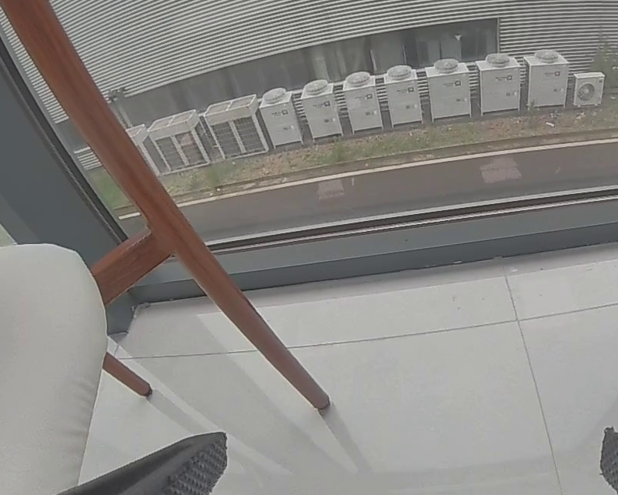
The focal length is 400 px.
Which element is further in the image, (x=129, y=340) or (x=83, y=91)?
(x=129, y=340)

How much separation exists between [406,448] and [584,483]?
9.53 inches

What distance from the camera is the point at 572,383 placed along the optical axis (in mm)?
471

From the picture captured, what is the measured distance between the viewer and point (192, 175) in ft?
2.39

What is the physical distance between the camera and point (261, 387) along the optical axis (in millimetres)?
639

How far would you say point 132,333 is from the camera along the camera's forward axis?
2.669 ft

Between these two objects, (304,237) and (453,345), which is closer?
(453,345)

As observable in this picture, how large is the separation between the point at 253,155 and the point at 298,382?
0.38m

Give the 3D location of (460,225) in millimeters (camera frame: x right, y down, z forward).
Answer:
(271, -39, 683)

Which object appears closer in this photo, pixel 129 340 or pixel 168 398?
pixel 168 398

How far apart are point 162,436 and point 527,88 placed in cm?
81.1

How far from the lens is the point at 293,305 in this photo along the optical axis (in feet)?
2.43

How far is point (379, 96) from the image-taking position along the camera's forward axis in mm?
580

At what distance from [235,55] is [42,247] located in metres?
0.40

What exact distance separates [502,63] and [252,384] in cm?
63.8

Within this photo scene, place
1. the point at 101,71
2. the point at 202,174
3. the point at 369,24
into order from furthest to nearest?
the point at 202,174 → the point at 101,71 → the point at 369,24

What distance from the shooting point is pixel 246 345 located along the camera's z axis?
0.71 metres

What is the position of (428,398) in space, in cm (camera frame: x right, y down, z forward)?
(16.6, 22.1, 53.9)

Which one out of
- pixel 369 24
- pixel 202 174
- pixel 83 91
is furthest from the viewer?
pixel 202 174

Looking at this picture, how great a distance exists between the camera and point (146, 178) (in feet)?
0.95

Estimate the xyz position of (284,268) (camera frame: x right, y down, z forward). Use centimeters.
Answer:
(-4.6, 3.9, 75.3)

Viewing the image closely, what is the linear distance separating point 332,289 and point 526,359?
0.36 meters

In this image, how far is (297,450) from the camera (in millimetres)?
547
